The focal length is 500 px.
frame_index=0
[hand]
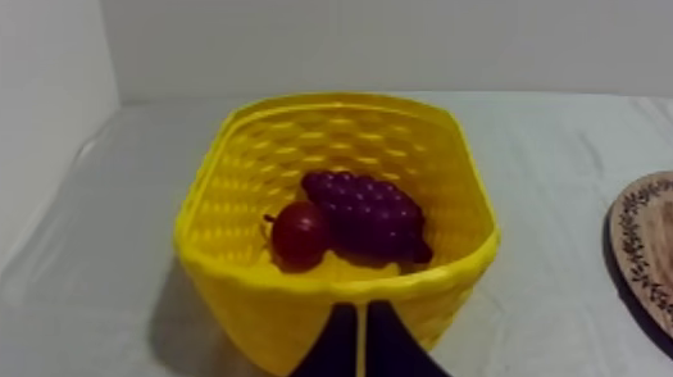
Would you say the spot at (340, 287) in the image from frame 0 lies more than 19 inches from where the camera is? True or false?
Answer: false
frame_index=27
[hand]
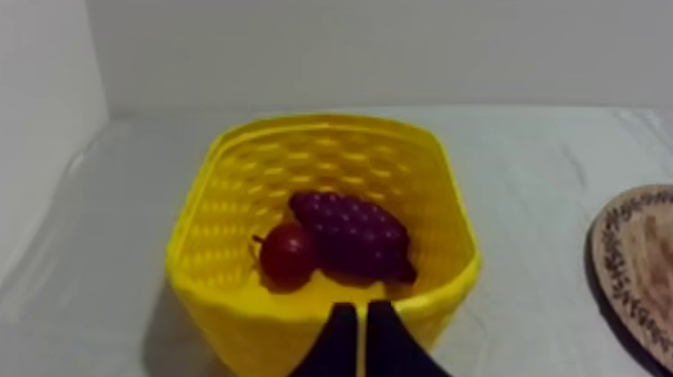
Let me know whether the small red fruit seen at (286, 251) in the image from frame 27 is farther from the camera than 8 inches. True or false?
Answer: true
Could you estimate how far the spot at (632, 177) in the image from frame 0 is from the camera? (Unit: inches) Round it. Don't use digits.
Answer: nineteen inches
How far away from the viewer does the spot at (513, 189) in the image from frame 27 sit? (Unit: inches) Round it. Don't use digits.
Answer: twenty-one inches
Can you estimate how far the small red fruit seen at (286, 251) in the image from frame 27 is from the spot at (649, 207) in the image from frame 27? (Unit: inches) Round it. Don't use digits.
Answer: fifteen inches
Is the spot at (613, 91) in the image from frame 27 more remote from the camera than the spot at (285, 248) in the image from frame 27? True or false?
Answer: true
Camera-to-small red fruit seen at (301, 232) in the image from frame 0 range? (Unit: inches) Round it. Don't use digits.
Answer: fifteen inches
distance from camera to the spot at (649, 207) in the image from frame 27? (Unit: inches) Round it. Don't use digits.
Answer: eighteen inches
